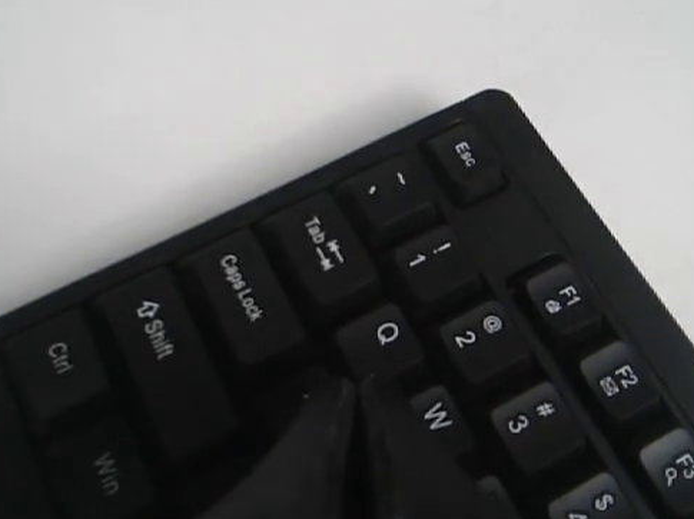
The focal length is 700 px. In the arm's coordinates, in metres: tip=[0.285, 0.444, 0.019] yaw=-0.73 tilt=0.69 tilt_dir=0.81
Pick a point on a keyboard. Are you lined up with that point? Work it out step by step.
Keyboard: at (441, 260)
Where the gripper would land if lowered vertically: (346, 474)
Error right in the picture ≈ 0.019 m
Error up in the picture ≈ 0.042 m
Picture right, in the arm's axes = (cos(yaw), sin(yaw)) = (cos(-0.73), sin(-0.73)) = (0.745, -0.667)
Picture up, in the arm's axes = (-sin(yaw), cos(yaw)) = (0.667, 0.745)
Move = error right × picture right + error up × picture up = 0.019 × (0.745, -0.667) + 0.042 × (0.667, 0.745) = (0.042, 0.019) m
New position = tip + move = (0.285, 0.444) + (0.042, 0.019) = (0.327, 0.463) m
Length of the move = √(0.042² + 0.019²) = 0.046 m
Lined up (within 0.02 m)? 0.046 ≥ 0.02, so no
